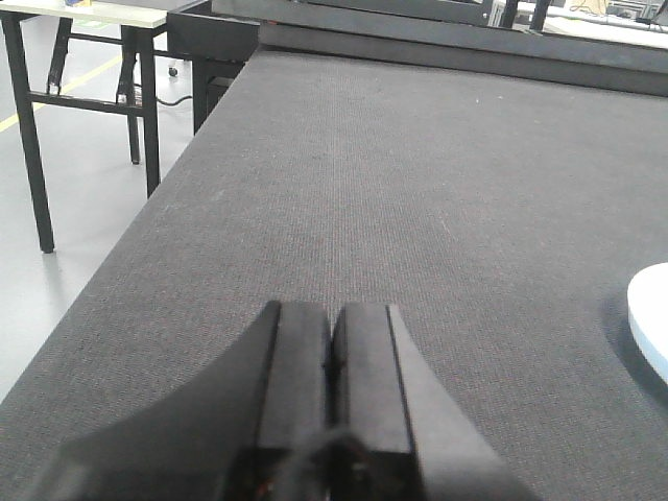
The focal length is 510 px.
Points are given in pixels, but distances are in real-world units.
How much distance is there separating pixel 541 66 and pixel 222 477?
108.0cm

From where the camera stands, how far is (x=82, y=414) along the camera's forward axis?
0.235 meters

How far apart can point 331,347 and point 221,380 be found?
2.5cm

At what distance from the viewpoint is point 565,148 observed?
0.657 m

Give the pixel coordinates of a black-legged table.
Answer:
(84,62)

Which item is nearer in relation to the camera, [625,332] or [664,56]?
[625,332]

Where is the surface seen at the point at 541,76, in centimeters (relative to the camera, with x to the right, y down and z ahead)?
(42.2, -29.1, 99.8)

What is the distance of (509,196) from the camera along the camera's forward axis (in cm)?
50.4

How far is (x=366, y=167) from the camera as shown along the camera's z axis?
1.754ft

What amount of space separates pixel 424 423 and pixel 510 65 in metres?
1.040

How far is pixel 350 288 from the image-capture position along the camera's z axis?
13.34 inches

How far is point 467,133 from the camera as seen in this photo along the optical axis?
2.206ft

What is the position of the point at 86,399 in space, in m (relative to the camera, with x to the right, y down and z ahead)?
(-0.110, 0.080, 0.243)

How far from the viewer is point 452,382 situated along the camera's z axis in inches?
10.70

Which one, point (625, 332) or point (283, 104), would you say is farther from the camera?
point (283, 104)

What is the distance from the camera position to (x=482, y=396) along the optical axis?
26.6 cm

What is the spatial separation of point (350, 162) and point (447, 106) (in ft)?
0.991
